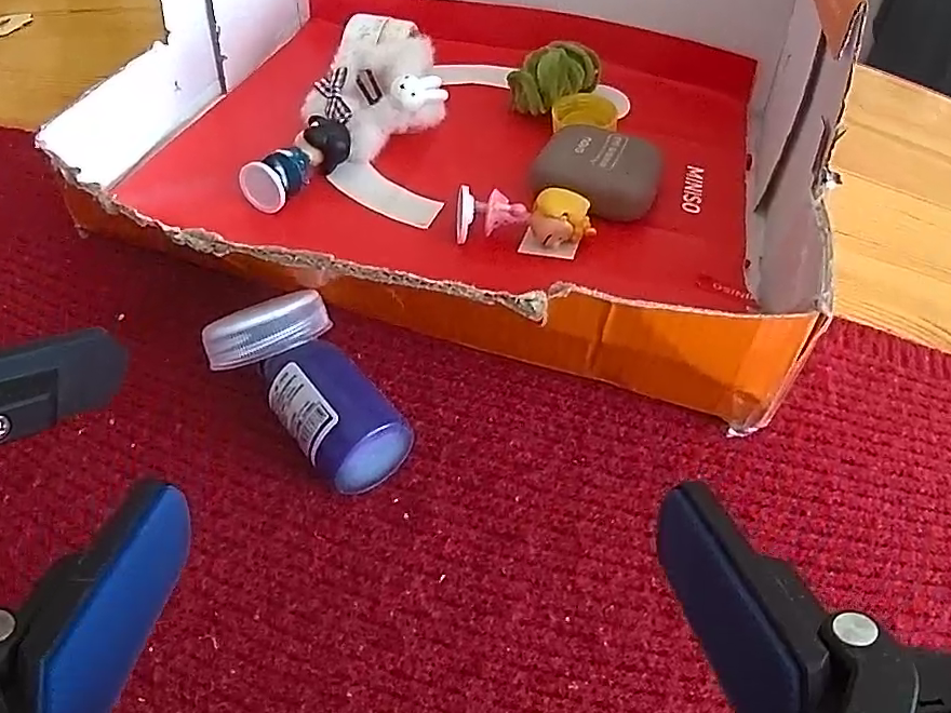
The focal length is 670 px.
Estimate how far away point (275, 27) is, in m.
0.356
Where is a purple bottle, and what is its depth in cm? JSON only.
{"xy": [336, 416], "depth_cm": 17.1}
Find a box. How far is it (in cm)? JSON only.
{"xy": [726, 15], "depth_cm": 28.4}
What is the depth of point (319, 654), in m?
0.153
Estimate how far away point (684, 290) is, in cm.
22.0
